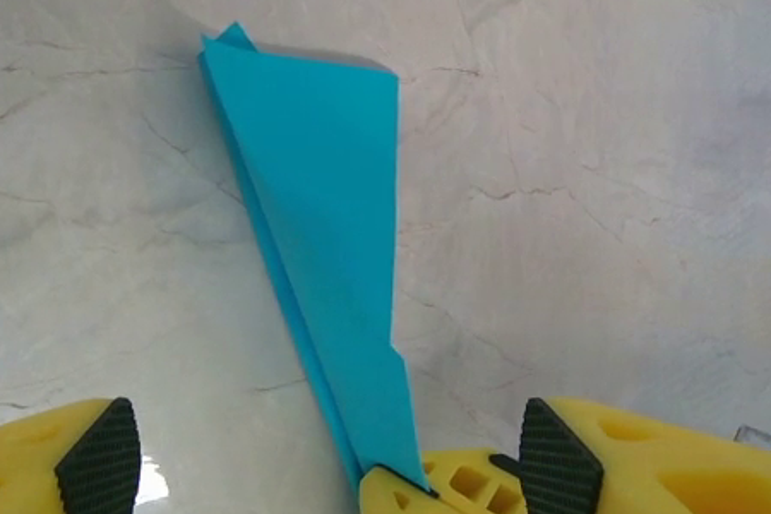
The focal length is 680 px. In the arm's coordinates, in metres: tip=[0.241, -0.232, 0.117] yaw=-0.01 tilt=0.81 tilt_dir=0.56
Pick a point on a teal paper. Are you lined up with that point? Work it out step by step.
Teal paper: at (307, 124)
Going straight down, the gripper lands at: (59, 305)
Error right in the picture ~ 0.076 m
Error up in the picture ~ 0.047 m
Picture right, in the arm's axes = (cos(yaw), sin(yaw)) = (cos(-0.01), sin(-0.01)) = (1.000, -0.010)
Picture up, in the arm's axes = (-sin(yaw), cos(yaw)) = (0.010, 1.000)
Move = error right * picture right + error up * picture up = 0.076 * (1.000, -0.010) + 0.047 * (0.010, 1.000) = (0.076, 0.046) m
New position = tip + move = (0.241, -0.232) + (0.076, 0.046) = (0.317, -0.186) m
Length of the move = sqrt(0.076**2 + 0.046**2) = 0.089 m
Lined up (within 0.02 m)? 0.089 >= 0.02, so no
